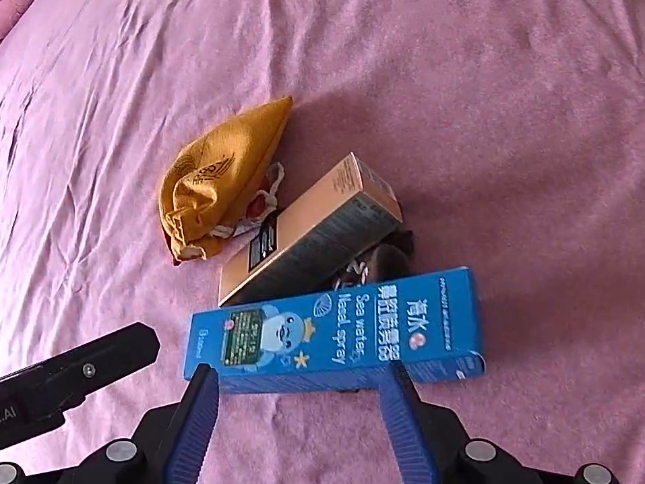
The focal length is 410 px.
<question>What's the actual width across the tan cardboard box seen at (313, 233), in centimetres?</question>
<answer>It measures about 5.0 centimetres.</answer>
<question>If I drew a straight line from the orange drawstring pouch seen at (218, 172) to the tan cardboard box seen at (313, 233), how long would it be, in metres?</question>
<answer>I get 0.101 metres.</answer>
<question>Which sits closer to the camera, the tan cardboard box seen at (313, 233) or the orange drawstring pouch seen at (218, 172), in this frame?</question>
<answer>Closer: the tan cardboard box</answer>
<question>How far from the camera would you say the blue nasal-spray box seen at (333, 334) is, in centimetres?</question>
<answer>Around 21.0 centimetres.</answer>
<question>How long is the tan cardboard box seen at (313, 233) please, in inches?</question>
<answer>I'd put the tan cardboard box seen at (313, 233) at 4.5 inches.</answer>
